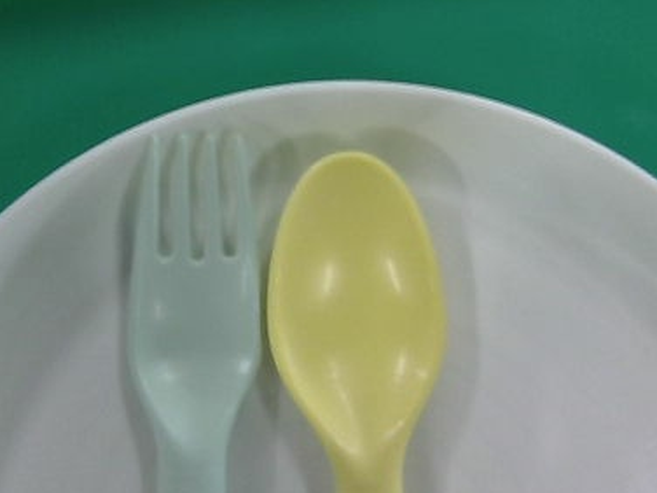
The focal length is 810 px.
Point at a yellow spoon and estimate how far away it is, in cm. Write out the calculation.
Pixel: (355, 291)
Endpoints: (276, 368), (439, 368)
Size in pixels = 439 - 276 = 163 px
Physical size ≈ 3.0 cm
Depth = focal length * physical size / size in pixels = 810 * 3.0 / 163 = 14.9 cm
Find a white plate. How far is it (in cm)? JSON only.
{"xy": [601, 411], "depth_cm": 15.5}
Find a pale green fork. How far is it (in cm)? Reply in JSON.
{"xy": [191, 306], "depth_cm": 15.2}
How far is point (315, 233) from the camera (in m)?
0.153
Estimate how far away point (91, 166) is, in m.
0.151
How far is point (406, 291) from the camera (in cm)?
15.2
